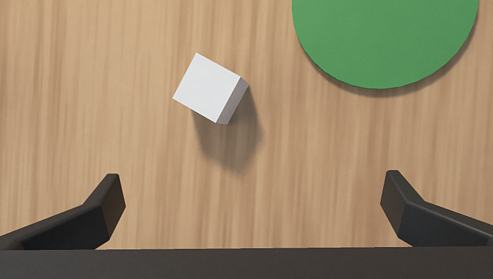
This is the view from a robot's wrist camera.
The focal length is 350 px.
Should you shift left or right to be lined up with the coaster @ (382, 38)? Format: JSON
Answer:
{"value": "right"}
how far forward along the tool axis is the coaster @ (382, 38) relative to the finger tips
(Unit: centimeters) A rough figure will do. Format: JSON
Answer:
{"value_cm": 9}
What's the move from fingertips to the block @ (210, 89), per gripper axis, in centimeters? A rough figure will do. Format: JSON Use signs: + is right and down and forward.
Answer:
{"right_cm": -2, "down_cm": -1, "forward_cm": 7}
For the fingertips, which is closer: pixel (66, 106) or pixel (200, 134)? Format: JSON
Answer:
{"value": "pixel (200, 134)"}
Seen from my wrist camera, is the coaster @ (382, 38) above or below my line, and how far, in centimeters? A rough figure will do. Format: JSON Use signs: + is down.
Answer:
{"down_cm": -4}
